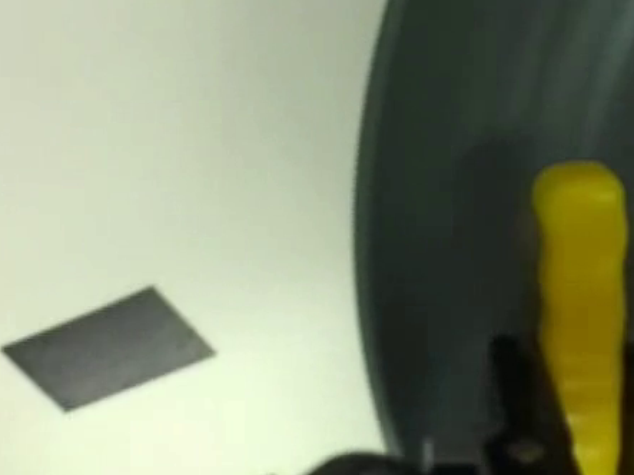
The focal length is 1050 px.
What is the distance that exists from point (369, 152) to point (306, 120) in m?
0.033

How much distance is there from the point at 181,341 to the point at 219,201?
31mm

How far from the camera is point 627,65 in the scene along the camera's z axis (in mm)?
166

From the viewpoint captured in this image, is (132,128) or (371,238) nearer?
(371,238)

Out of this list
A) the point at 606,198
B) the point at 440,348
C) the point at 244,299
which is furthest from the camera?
the point at 244,299

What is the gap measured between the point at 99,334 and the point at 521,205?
0.089m

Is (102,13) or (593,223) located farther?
(102,13)

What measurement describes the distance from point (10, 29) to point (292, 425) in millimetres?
91

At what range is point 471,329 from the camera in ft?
0.582

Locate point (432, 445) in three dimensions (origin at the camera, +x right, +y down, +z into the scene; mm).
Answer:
(20, 36, 181)

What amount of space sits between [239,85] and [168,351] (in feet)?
0.184

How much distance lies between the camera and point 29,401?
0.220 m

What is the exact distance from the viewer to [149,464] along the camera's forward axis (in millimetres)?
219

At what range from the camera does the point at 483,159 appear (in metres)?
0.168

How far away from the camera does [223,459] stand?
0.216 meters

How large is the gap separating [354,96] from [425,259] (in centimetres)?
3.3

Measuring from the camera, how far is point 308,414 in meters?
0.208

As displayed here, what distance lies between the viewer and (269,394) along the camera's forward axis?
0.208 m

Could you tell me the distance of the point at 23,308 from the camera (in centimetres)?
21.2

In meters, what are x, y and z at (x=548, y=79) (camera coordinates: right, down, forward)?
(0.037, -0.025, 0.165)

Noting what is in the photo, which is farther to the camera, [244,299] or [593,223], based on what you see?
[244,299]

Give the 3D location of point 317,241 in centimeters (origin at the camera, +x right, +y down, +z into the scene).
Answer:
(0.0, 0.1, 19.6)

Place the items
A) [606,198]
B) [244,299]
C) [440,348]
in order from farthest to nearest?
[244,299] > [440,348] > [606,198]
